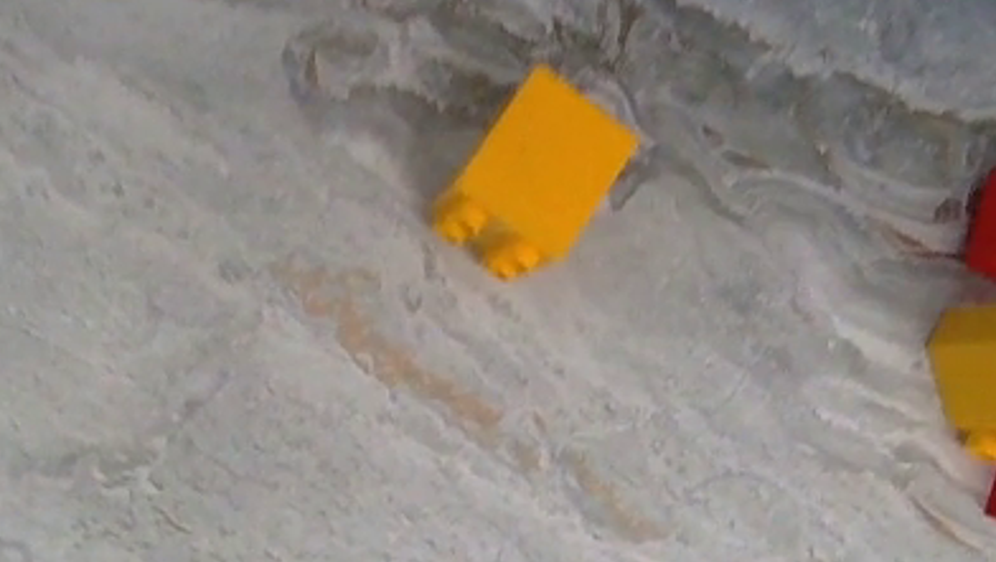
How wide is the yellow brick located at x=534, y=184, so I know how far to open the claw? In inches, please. Something like 1.2 inches.
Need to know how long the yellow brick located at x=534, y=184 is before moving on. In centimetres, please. Roughly 4.8 centimetres at its longest.
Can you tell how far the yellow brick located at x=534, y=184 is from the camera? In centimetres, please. Maybe 24.0 centimetres.
